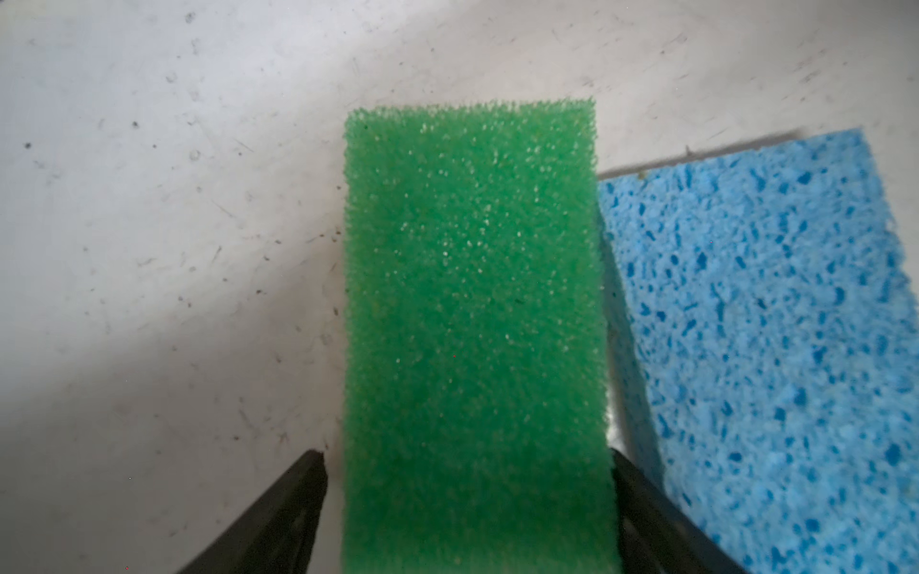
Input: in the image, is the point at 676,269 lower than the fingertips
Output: no
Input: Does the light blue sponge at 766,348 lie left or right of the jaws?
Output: right
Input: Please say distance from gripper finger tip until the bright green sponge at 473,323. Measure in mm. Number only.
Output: 44
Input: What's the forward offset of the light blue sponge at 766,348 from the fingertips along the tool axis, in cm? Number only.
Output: 0.6
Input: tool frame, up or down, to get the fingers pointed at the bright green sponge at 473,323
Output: up
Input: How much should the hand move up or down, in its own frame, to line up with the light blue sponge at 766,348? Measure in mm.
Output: up 34
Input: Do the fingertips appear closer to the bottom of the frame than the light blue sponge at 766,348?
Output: yes
